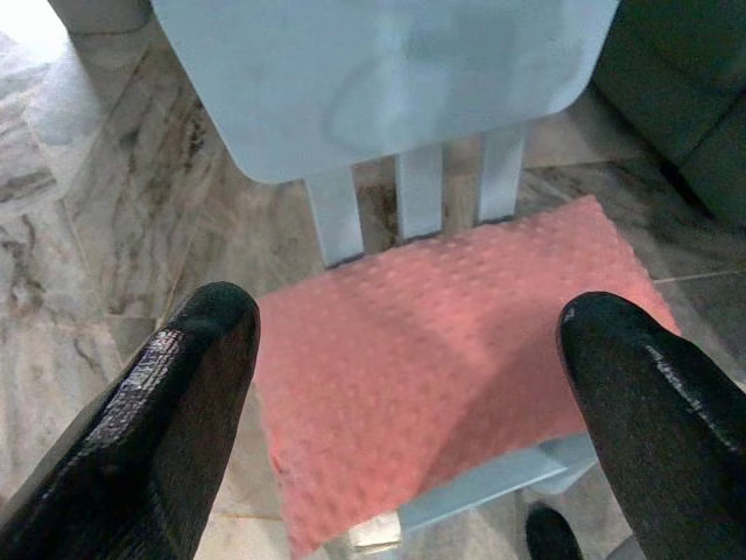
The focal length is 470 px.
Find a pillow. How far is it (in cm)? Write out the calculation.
Location: (454, 349)
Edge pixels: (265, 434), (641, 266)
Apparent size = sqrt((641 - 265)^2 + (434 - 266)^2) = 412 px
Physical size ≈ 39.7 cm
Distance = focal length * physical size / apparent size = 470 * 39.7 / 412 = 45.3 cm
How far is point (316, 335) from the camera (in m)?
0.45
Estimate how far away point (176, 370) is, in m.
0.07
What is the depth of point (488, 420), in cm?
40.8
